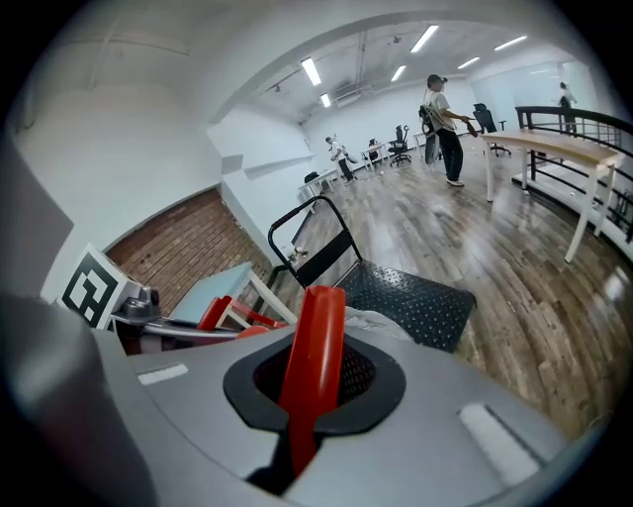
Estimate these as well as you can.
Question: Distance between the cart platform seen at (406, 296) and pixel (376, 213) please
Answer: About 1601 millimeters, straight-line.

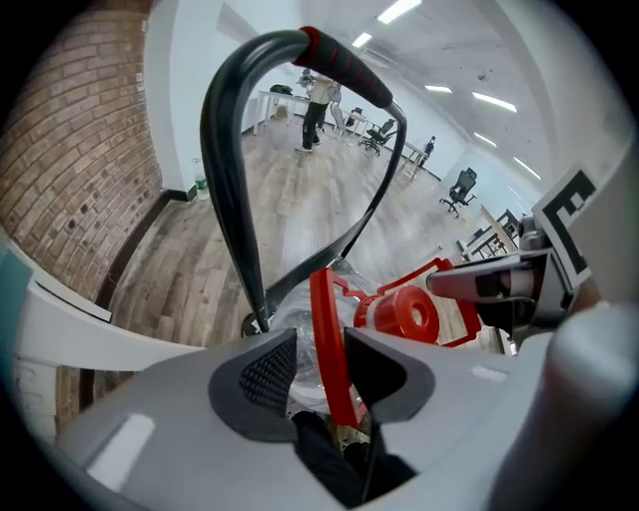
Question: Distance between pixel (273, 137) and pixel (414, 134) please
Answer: About 5247 millimeters, straight-line.

